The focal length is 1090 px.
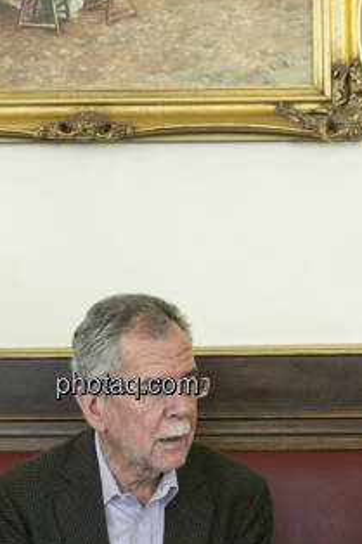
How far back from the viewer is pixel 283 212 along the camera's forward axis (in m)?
2.70

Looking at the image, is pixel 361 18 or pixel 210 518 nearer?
pixel 210 518

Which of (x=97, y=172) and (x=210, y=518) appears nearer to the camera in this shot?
(x=210, y=518)

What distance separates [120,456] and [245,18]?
117cm

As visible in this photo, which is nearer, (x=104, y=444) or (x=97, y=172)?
(x=104, y=444)

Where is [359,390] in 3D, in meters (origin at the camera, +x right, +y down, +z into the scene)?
(0.42, 0.28, 2.62)

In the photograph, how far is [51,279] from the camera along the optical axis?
8.84 feet

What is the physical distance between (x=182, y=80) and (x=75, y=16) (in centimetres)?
32

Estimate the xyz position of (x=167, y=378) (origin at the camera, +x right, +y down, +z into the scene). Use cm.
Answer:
(-3, 21, 213)

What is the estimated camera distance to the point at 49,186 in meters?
2.71

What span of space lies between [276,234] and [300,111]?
31 cm

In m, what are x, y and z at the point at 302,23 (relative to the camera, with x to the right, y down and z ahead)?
(0.30, -0.62, 2.70)

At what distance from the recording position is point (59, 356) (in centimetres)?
261

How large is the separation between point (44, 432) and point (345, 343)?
76cm

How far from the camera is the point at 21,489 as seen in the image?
217cm

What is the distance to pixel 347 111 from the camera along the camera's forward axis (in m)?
2.65

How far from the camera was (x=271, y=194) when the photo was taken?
8.87 feet

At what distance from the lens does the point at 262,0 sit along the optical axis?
8.89ft

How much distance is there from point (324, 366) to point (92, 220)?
0.67 m

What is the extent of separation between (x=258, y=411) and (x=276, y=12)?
0.98m

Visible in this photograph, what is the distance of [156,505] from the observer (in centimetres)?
222
